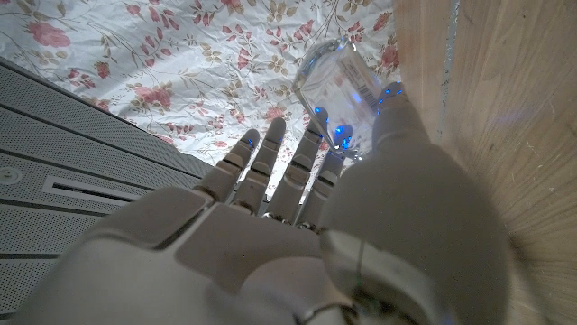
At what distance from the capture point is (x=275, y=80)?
0.598m

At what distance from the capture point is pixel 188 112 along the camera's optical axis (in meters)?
0.649

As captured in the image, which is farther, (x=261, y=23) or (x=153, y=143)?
(x=153, y=143)

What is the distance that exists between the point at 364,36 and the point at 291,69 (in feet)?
0.676

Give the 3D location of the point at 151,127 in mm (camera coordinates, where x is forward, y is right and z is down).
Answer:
(686, -476, -131)

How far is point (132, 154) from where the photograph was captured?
1.299m

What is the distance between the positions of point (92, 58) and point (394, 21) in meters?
0.760

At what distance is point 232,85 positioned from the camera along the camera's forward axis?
1.958 ft

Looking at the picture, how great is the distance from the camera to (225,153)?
85.4 cm

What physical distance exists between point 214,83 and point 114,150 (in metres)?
1.076

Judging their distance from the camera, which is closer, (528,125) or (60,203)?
(528,125)

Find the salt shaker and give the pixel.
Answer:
[338,86]

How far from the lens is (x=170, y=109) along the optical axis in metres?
0.637

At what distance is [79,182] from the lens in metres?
1.068

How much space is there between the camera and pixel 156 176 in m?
1.383

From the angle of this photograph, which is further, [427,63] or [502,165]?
[427,63]

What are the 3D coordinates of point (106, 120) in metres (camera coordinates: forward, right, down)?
(1.247, -1.144, -0.280)

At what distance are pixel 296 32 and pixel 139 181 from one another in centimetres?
132.3
